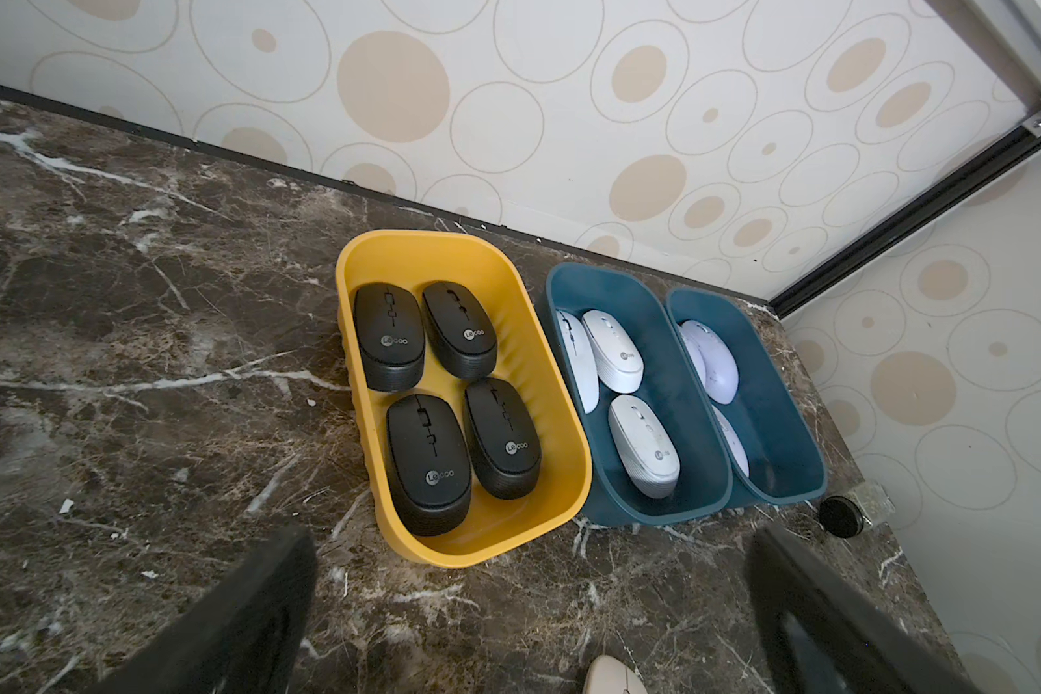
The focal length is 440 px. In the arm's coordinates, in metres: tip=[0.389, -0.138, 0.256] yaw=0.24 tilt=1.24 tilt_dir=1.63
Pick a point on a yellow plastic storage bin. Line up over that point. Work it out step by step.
Yellow plastic storage bin: pixel (410, 259)
Spot straight below the gripper: (330, 656)
Error right in the image ~ -0.015 m, ignoring height (the point only appears right of the landing spot because of the viewpoint)
Error up in the image ~ 0.265 m
Image right, in the arm's axes = (cos(yaw), sin(yaw)) = (cos(0.24), sin(0.24)) = (0.971, 0.238)
Image up, in the arm's axes = (-sin(yaw), cos(yaw)) = (-0.238, 0.971)
Move = error right * image right + error up * image up = -0.015 * (0.971, 0.238) + 0.265 * (-0.238, 0.971) = (-0.078, 0.254) m
Target = tip + move = (0.389, -0.138) + (-0.078, 0.254) = (0.311, 0.116) m
Length of the move = sqrt((-0.078)**2 + 0.254**2) = 0.266 m
Lined up before the move (within 0.02 m)? 0.266 >= 0.02, so no
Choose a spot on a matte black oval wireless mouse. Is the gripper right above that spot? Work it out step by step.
Matte black oval wireless mouse: pixel (427, 475)
Spot straight below the gripper: (330, 656)
Error right in the image ~ 0.032 m
Error up in the image ~ 0.093 m
Image right, in the arm's axes = (cos(yaw), sin(yaw)) = (cos(0.24), sin(0.24)) = (0.971, 0.238)
Image up, in the arm's axes = (-sin(yaw), cos(yaw)) = (-0.238, 0.971)
Move = error right * image right + error up * image up = 0.032 * (0.971, 0.238) + 0.093 * (-0.238, 0.971) = (0.009, 0.098) m
Target = tip + move = (0.389, -0.138) + (0.009, 0.098) = (0.398, -0.040) m
Length of the move = sqrt(0.009**2 + 0.098**2) = 0.098 m
Lined up (within 0.02 m)? 0.098 >= 0.02, so no
